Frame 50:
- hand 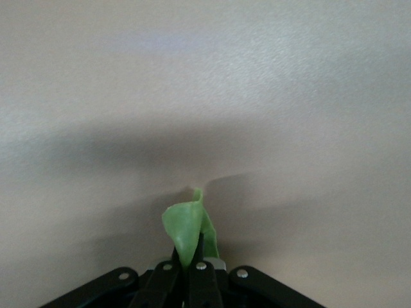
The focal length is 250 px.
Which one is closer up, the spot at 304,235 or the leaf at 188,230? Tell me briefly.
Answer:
Pretty sure it's the leaf at 188,230.
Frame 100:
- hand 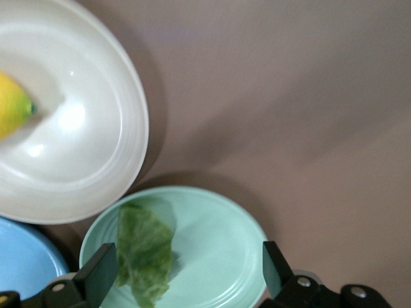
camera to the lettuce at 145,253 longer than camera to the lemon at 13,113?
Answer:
Yes.
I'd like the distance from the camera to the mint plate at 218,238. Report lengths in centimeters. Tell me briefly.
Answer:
26.7 cm, roughly.
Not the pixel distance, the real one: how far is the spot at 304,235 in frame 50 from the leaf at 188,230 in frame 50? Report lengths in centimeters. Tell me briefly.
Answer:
About 7.3 cm, straight-line.
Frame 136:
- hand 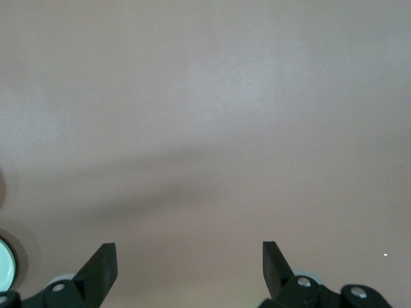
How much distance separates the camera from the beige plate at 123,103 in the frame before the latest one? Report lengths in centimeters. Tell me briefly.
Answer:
Estimated at 21.6 cm.
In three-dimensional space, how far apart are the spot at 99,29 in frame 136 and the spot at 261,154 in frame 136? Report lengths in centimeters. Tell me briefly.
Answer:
Estimated: 46.3 cm.
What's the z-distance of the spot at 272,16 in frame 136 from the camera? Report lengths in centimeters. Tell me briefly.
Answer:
Estimated at 54.4 cm.
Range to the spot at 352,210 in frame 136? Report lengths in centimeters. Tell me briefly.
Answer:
Its depth is about 62.4 cm.
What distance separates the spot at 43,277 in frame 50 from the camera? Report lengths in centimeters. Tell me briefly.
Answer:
Depth: 15.3 cm.
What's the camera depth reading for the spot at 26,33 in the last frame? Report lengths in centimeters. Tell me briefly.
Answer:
54.4 cm from the camera.
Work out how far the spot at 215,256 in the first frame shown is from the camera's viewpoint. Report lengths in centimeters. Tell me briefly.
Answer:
14.7 cm, roughly.
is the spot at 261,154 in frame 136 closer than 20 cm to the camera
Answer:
No.
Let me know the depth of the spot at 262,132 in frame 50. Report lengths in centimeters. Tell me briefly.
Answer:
The camera is 13.6 cm from the spot at 262,132 in frame 50.
